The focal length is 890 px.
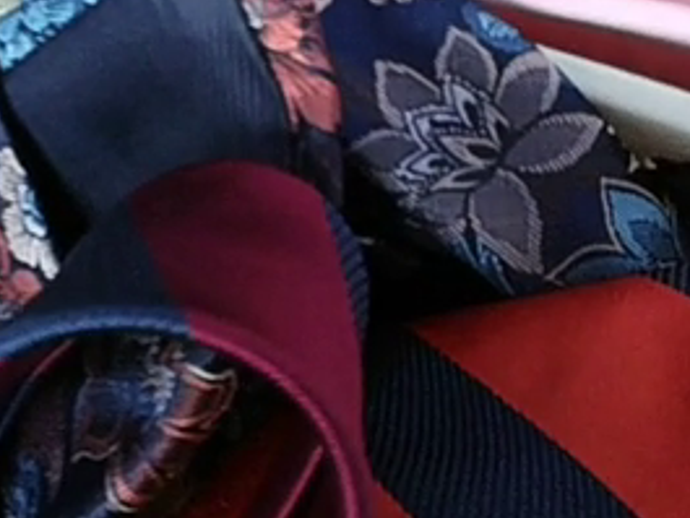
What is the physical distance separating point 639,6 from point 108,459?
95 mm

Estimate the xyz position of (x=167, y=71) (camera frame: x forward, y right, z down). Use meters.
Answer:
(0.110, -0.022, -0.024)

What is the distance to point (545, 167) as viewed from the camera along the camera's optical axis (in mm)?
115

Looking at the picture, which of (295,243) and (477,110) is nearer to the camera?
(295,243)

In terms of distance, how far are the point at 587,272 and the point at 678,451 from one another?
31mm

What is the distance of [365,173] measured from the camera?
0.12m

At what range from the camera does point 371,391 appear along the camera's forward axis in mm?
115

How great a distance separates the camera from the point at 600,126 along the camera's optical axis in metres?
0.12

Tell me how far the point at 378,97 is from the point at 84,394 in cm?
5.6

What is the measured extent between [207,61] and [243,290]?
0.116 ft

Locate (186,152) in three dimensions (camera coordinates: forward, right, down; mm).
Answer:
(114, -21, -14)

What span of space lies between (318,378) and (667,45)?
73mm

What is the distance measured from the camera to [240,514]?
0.10m

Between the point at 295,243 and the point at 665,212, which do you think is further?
the point at 665,212

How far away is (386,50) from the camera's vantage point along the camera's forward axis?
0.12 metres

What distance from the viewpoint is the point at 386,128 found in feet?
0.38

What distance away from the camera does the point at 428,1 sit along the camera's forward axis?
4.63 inches

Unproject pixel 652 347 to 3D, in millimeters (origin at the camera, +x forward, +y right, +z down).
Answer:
(101, 36, 10)

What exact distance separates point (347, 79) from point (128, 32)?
29 mm

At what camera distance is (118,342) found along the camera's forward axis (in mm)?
111
